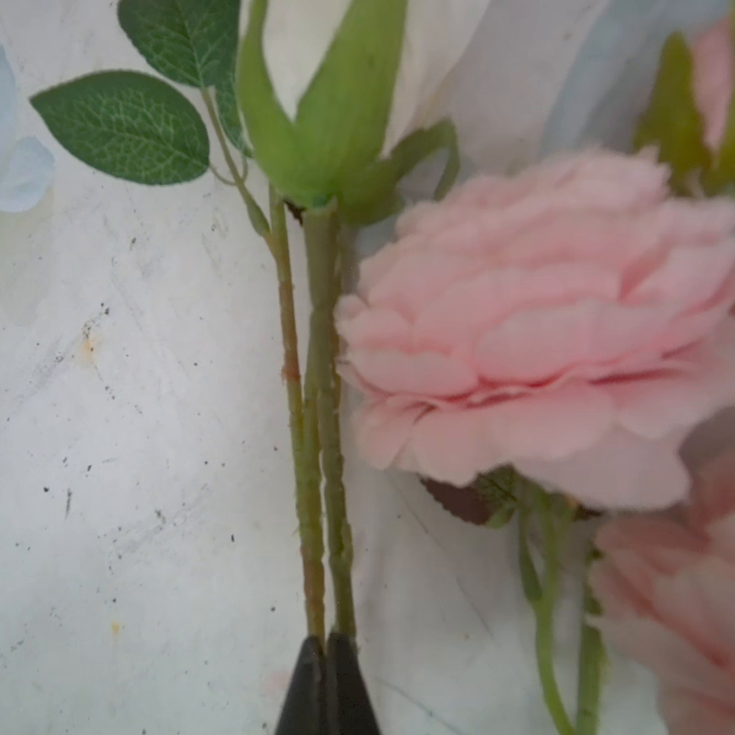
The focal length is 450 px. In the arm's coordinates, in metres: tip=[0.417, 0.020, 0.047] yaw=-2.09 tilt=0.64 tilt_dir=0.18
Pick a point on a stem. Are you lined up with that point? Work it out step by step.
Stem: pixel (344, 607)
Spot straight below the gripper: (384, 590)
Error right in the picture ≈ -0.008 m
Error up in the picture ≈ -0.004 m
Picture right, in the arm's axes = (cos(yaw), sin(yaw)) = (cos(-2.09), sin(-2.09)) = (-0.496, -0.868)
Picture up, in the arm's axes = (-sin(yaw), cos(yaw)) = (0.868, -0.496)
Move = error right × picture right + error up × picture up = -0.008 × (-0.496, -0.868) + (-0.004) × (0.868, -0.496) = (0.000, 0.009) m
Target = tip + move = (0.417, 0.020) + (0.000, 0.009) = (0.417, 0.029) m
Distance to move = √(0.000² + 0.009²) = 0.009 m
Lined up (within 0.02 m)? 0.009 < 0.02, so yes
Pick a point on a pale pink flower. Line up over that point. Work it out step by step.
Pale pink flower: pixel (546, 343)
Spot straight below the gripper: (384, 590)
Error right in the picture ≈ 0.042 m
Error up in the picture ≈ 0.058 m
Picture right, in the arm's axes = (cos(yaw), sin(yaw)) = (cos(-2.09), sin(-2.09)) = (-0.496, -0.868)
Picture up, in the arm's axes = (-sin(yaw), cos(yaw)) = (0.868, -0.496)
Move = error right × picture right + error up × picture up = 0.042 × (-0.496, -0.868) + 0.058 × (0.868, -0.496) = (0.030, -0.065) m
Target = tip + move = (0.417, 0.020) + (0.030, -0.065) = (0.447, -0.045) m
Distance to move = √(0.030² + (-0.065)²) = 0.072 m
Lined up to begin with (within 0.02 m)? 0.072 ≥ 0.02, so no
